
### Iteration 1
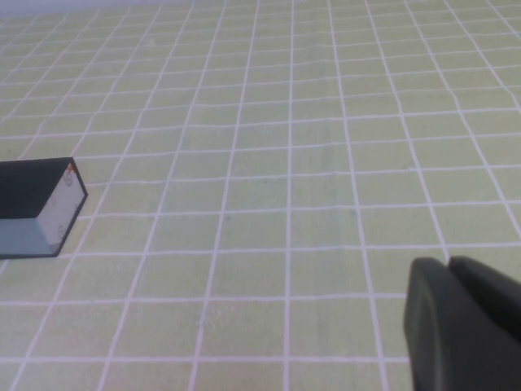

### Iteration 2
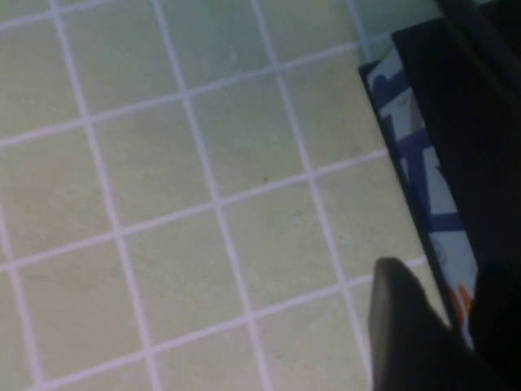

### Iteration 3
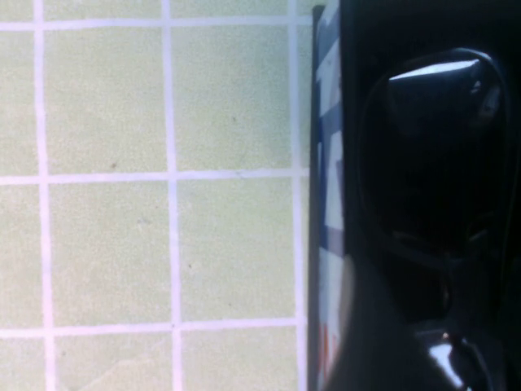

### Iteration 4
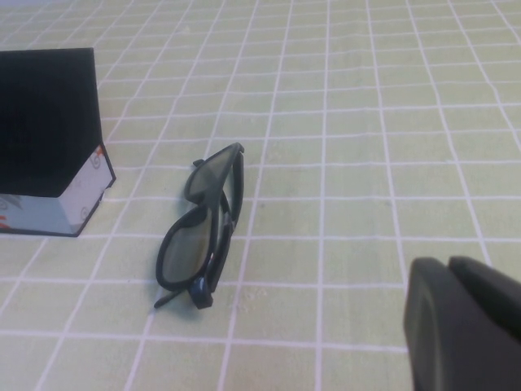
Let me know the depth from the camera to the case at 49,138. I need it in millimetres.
375 millimetres
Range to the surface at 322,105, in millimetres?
483 millimetres
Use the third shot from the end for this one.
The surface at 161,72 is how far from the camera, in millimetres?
208 millimetres
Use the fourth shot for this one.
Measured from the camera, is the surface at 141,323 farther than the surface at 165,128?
nope
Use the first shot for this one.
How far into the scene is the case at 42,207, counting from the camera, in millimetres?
346 millimetres
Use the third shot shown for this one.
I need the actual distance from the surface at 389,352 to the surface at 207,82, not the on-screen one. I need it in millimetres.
112 millimetres
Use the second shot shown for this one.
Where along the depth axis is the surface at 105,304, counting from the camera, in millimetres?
196 millimetres
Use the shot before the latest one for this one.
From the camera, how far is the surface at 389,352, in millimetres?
72 millimetres
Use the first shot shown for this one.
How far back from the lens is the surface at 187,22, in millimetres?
716 millimetres
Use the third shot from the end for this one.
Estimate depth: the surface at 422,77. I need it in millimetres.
180 millimetres
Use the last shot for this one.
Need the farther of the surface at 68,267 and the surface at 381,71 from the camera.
the surface at 381,71
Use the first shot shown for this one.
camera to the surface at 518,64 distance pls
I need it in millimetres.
520 millimetres
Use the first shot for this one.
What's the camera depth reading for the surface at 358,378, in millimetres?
264 millimetres
